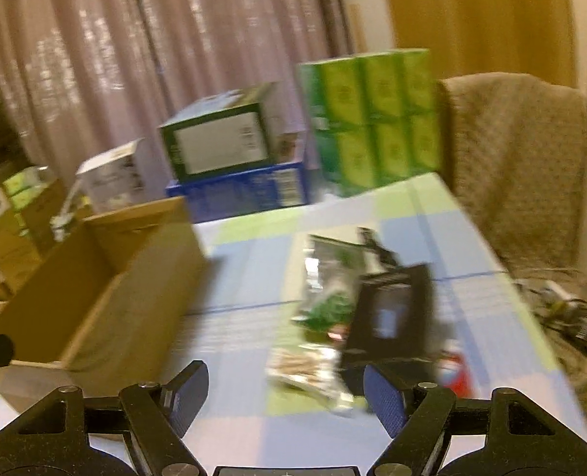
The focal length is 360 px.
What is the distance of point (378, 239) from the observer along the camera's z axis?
563mm

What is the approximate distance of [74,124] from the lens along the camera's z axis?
161.5 centimetres

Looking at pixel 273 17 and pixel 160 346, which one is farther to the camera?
pixel 273 17

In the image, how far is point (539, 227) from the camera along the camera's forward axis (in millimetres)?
806

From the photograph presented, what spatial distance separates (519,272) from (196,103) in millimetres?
921

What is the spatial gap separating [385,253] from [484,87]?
1.665ft

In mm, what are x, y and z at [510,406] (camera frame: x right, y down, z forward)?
(54, 40, 71)

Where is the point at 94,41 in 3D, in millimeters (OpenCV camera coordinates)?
(-954, -999, 1395)

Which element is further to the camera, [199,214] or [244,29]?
[244,29]

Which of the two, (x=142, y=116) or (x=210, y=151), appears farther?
(x=142, y=116)

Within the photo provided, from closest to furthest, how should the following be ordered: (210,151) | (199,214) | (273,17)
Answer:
(210,151)
(199,214)
(273,17)

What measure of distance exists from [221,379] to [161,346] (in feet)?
0.30

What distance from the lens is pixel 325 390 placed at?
0.33m

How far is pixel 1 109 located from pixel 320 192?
2.09 metres

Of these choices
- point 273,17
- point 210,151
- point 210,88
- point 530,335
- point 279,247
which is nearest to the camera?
point 530,335

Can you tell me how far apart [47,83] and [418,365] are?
82.52 inches

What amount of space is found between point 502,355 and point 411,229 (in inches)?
10.99

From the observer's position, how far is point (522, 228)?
2.678ft

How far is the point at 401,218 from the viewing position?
1.973 feet

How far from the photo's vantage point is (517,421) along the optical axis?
0.07 m

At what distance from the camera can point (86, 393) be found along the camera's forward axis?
27.0 centimetres

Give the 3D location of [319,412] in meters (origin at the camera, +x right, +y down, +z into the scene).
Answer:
(0.026, 0.171, 0.326)

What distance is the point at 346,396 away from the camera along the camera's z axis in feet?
1.09
